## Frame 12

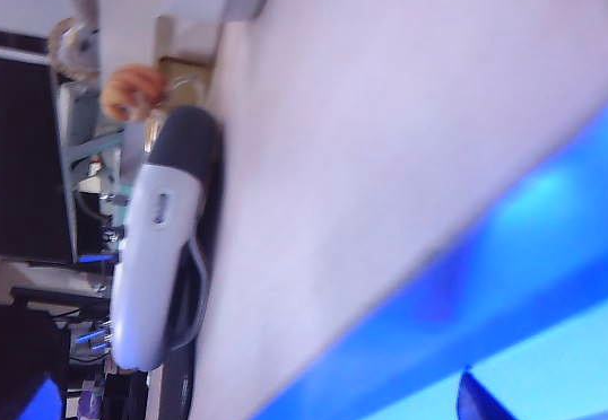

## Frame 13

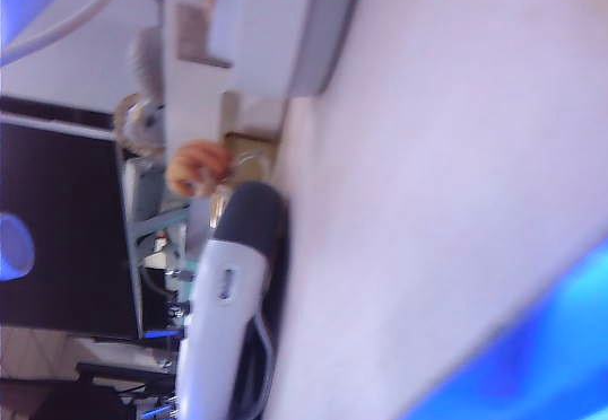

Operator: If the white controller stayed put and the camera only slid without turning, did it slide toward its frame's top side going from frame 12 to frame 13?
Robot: Yes.
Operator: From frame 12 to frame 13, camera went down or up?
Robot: Up.
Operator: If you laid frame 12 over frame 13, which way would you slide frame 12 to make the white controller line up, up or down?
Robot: Down.
